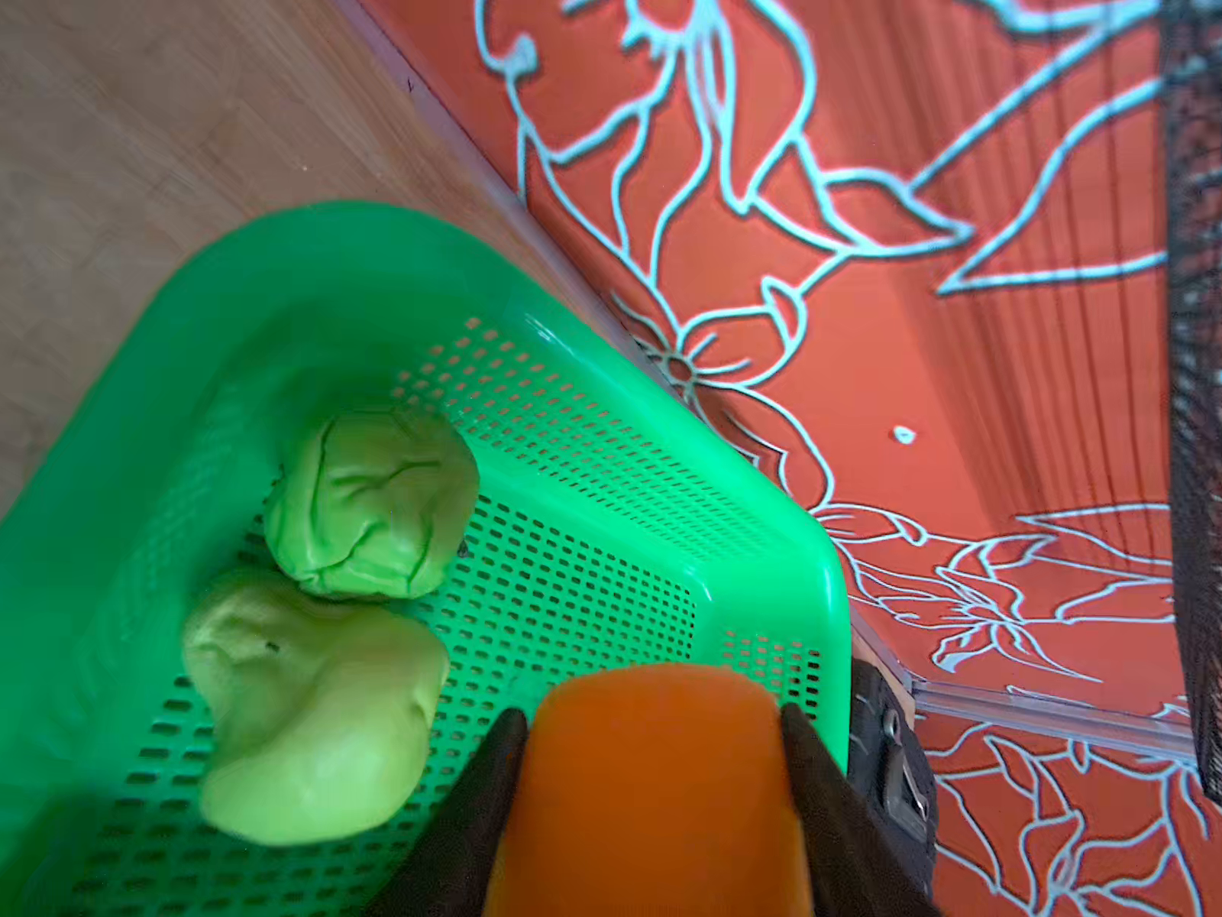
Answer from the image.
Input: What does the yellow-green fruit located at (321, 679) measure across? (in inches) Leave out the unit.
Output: 2.8
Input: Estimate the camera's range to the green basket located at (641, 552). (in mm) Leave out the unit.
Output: 344
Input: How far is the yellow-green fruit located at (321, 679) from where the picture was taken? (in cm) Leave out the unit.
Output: 15.1
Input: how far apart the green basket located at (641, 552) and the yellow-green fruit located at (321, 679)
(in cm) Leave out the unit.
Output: 21.5
